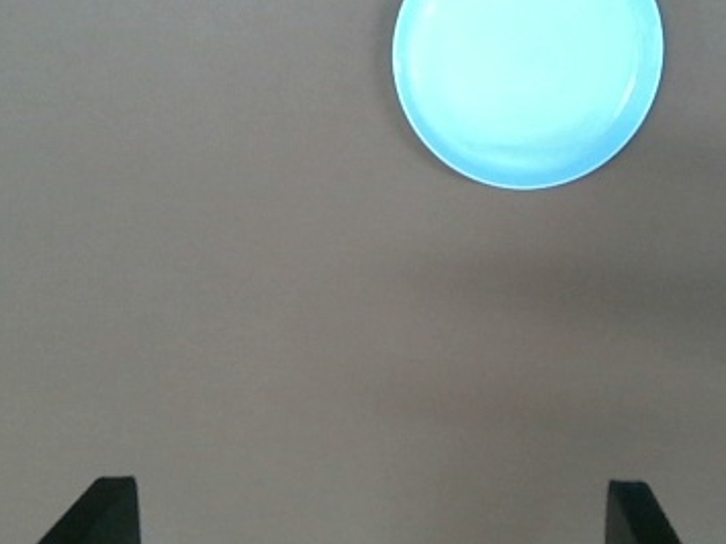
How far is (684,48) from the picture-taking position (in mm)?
538

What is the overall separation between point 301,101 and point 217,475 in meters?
0.312

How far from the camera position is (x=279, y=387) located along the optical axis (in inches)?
25.08

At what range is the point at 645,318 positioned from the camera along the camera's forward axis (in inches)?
23.52

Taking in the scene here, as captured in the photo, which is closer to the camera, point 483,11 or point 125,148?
point 483,11

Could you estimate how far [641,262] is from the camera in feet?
1.920

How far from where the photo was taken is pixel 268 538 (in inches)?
26.70

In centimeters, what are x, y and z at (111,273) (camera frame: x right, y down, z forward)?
(-19.0, 0.0, 62.0)

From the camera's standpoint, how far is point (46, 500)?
682 mm

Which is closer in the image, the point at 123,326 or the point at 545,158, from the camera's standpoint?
the point at 545,158

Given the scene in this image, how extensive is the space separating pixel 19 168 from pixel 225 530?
0.332 metres

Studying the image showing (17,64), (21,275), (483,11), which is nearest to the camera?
(483,11)

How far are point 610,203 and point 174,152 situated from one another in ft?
1.060

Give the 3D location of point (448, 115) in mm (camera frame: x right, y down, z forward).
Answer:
(62, -112, 559)

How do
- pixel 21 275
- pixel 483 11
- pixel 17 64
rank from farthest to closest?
pixel 21 275
pixel 17 64
pixel 483 11

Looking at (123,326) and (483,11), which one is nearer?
(483,11)

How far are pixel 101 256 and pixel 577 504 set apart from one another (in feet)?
1.398

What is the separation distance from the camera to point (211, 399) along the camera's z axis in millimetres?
644

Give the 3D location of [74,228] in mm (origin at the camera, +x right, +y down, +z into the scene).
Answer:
(-216, -34, 611)

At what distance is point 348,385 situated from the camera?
2.074ft

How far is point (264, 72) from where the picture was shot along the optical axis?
56.6 centimetres

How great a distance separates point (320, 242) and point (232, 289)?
0.078 m

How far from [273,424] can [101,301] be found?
164 millimetres
